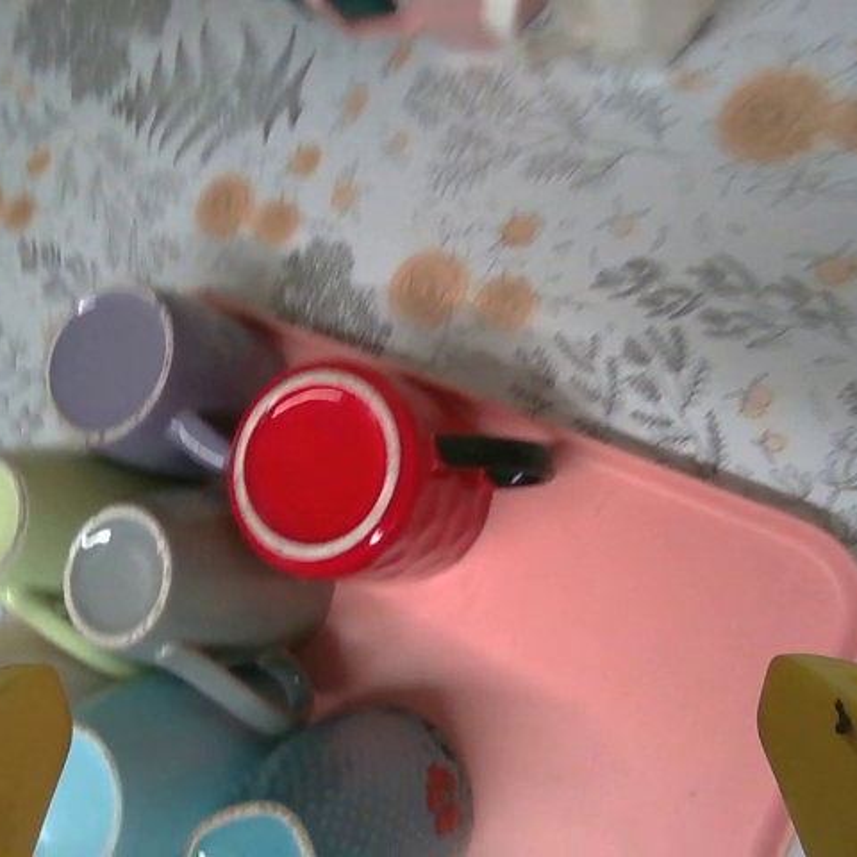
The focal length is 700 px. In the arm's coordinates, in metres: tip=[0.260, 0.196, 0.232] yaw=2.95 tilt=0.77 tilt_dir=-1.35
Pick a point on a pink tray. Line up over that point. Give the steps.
Pink tray: at (588, 656)
Going straight down, the gripper lands at: (600, 634)
Gap right in the image ≈ -0.006 m
Gap up in the image ≈ -0.008 m
Image right, in the arm's axes = (cos(yaw), sin(yaw)) = (cos(2.95), sin(2.95)) = (-0.982, 0.190)
Image up, in the arm's axes = (-sin(yaw), cos(yaw)) = (-0.190, -0.982)
Move = gap right × image right + gap up × image up = -0.006 × (-0.982, 0.190) + (-0.008) × (-0.190, -0.982) = (0.007, 0.007) m
Goal = tip + move = (0.260, 0.196) + (0.007, 0.007) = (0.267, 0.203) m
Length of the move = √(0.007² + 0.007²) = 0.010 m
Lined up already (within 0.02 m)? 0.010 < 0.02, so yes
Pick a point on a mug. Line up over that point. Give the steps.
Mug: at (357, 477)
Going straight down, the gripper lands at: (600, 634)
Gap right in the image ≈ -0.069 m
Gap up in the image ≈ 0.058 m
Image right, in the arm's axes = (cos(yaw), sin(yaw)) = (cos(2.95), sin(2.95)) = (-0.982, 0.190)
Image up, in the arm's axes = (-sin(yaw), cos(yaw)) = (-0.190, -0.982)
Move = gap right × image right + gap up × image up = -0.069 × (-0.982, 0.190) + 0.058 × (-0.190, -0.982) = (0.057, -0.070) m
Goal = tip + move = (0.260, 0.196) + (0.057, -0.070) = (0.317, 0.126) m
Length of the move = √(0.057² + (-0.070)²) = 0.090 m
Lined up already (within 0.02 m)? 0.090 ≥ 0.02, so no
